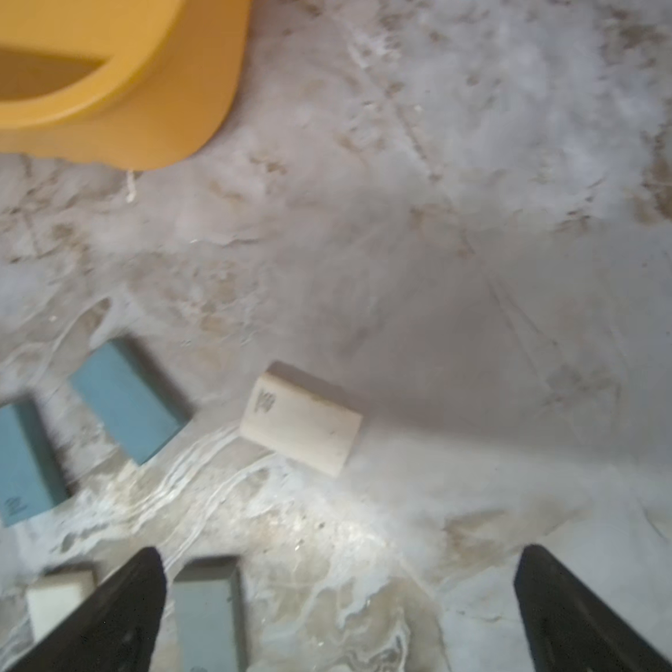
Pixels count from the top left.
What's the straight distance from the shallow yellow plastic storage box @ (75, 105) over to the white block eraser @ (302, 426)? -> 112 mm
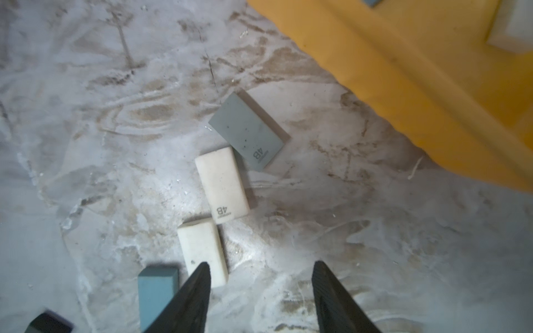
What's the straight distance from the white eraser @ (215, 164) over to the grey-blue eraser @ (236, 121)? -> 28 mm
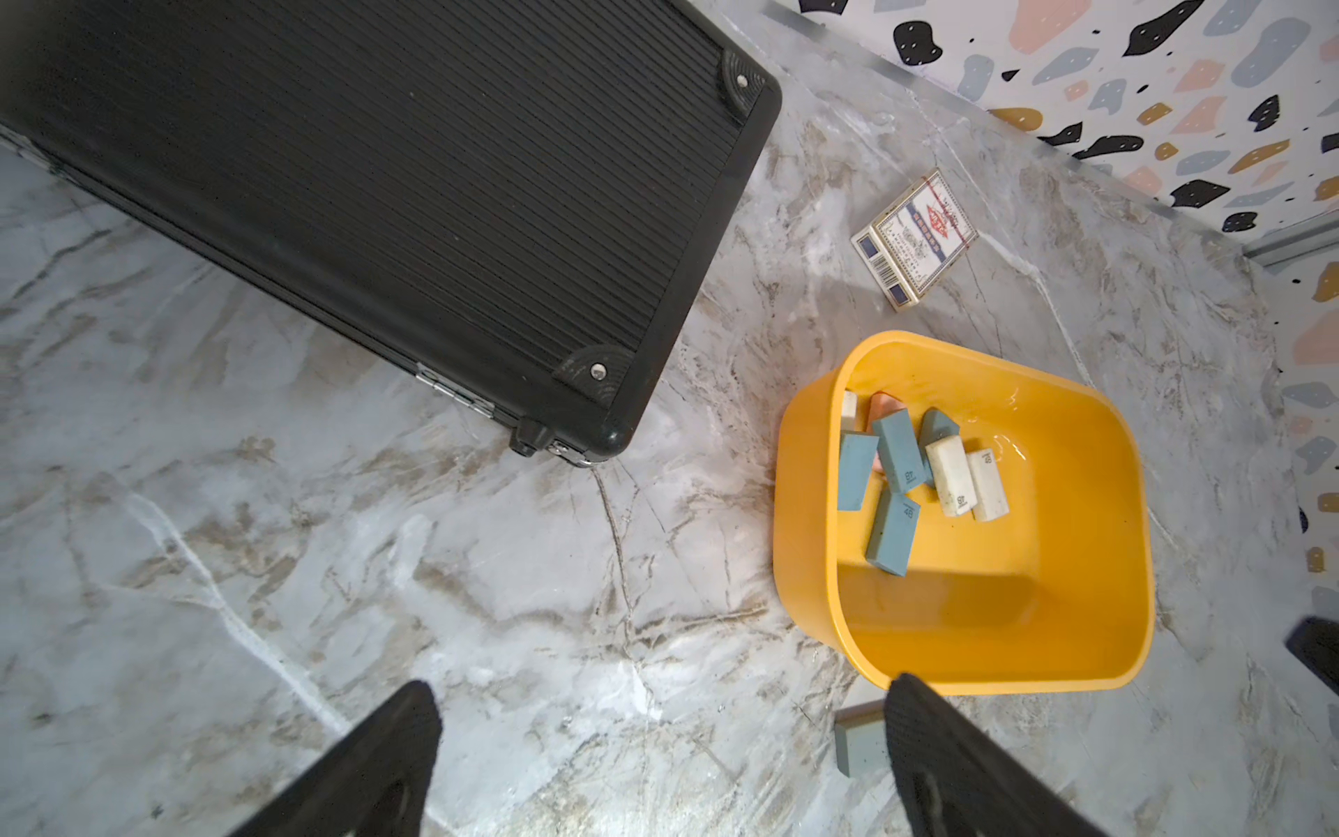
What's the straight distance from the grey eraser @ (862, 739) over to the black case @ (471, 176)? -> 324 mm
